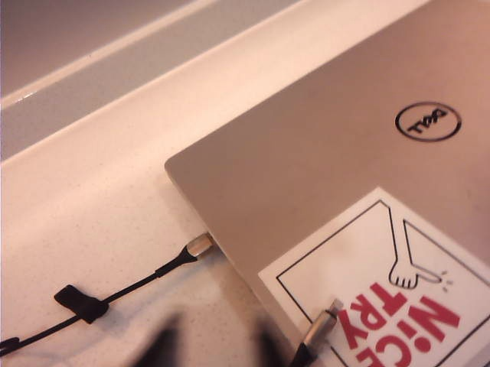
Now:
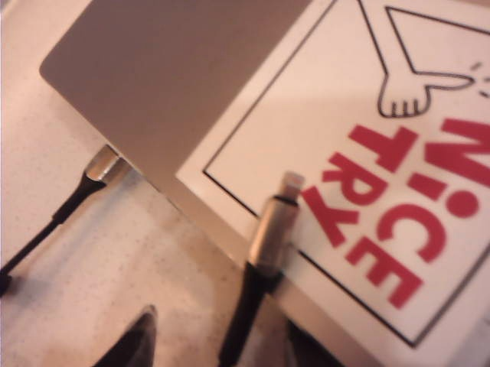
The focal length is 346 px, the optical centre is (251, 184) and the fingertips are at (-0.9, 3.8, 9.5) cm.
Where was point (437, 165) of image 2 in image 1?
[414, 320]
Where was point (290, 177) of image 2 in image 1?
[336, 302]
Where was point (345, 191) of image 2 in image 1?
[362, 318]
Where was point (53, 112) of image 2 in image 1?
[157, 190]
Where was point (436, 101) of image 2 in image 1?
[420, 284]
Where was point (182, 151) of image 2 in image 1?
[264, 260]
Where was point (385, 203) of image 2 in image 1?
[383, 332]
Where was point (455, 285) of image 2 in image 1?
out of view
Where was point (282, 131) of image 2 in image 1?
[332, 270]
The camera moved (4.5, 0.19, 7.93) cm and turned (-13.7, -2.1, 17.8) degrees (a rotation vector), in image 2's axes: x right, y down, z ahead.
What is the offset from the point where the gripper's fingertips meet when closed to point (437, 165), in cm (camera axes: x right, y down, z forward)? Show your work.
Same point in image 1: (414, 320)
Lens distortion: small, but the parallax is too slight for a reliable depth
Depth ≈ 8.6 cm
Right of the camera = (x - centre x) · depth / focal length = (437 - 251) · 8.6 / 346 = 4.6 cm
Down from the camera = (y - centre y) · depth / focal length = (165 - 184) · 8.6 / 346 = -0.5 cm
From the fingertips = (right, down, depth) - fingertips = (4.6, -0.5, 8.6) - (-0.9, 3.8, 9.5) = (5.5, -4.3, -0.9) cm
Between the fingers? no
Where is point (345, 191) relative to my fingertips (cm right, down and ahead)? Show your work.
Same point in image 1: (362, 318)
Lens distortion: small
Without the rotation = (362, 318) rotated by (13.7, 2.1, -17.8) degrees = (392, 192)
Disparity in x = 392 - 345 = 47 px
Pixels from centre = 392 - 251 = 141 px
Depth = (focal length · move right - pixels from centre · move ahead) / disparity = (346 · 4.5 - 141 · 7.93) / 47 = (1557 - 1118.13) / 47 = 438.87 / 47 = 9.3 cm
Right of the camera = (x - centre x) · depth / focal length = (345 - 251) · 9.3 / 346 = 2.5 cm
Down from the camera = (y - centre y) · depth / focal length = (191 - 184) · 9.3 / 346 = 0.2 cm
From the fingertips = (right, down, depth) - fingertips = (2.5, 0.2, 9.3) - (-0.9, 3.8, 9.5) = (3.4, -3.6, -0.2) cm
Between the fingers? no
